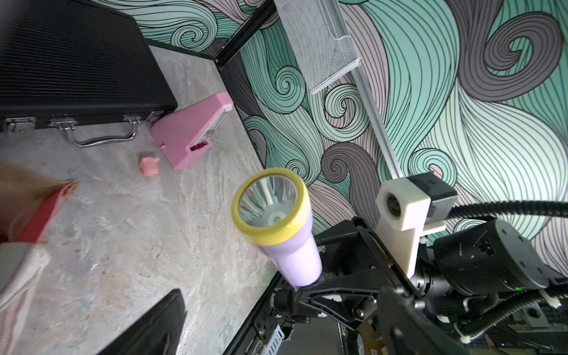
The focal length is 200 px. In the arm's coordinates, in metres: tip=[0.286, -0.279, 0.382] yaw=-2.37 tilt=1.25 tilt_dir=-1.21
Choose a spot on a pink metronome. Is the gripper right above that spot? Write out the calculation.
Pink metronome: pixel (190, 135)
Spot straight below the gripper: (89, 314)
Offset right in the picture ~ 0.026 m
Offset up in the picture ~ 0.303 m
Picture right, in the arm's axes = (cos(yaw), sin(yaw)) = (cos(-2.37), sin(-2.37)) = (-0.717, -0.697)
Picture up, in the arm's axes = (-sin(yaw), cos(yaw)) = (0.697, -0.717)
Move = offset right * picture right + offset up * picture up = 0.026 * (-0.717, -0.697) + 0.303 * (0.697, -0.717) = (0.193, -0.235) m
Target = tip + move = (0.286, -0.279) + (0.193, -0.235) = (0.479, -0.514) m
Distance to move = sqrt(0.193**2 + (-0.235)**2) = 0.304 m
Lined up (within 0.02 m)? 0.304 >= 0.02, so no
